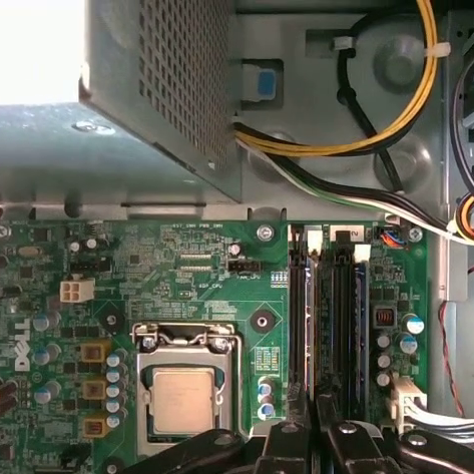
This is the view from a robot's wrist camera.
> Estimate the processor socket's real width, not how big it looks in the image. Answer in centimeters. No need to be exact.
3 centimeters
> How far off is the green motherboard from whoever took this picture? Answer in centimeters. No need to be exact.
20 centimeters
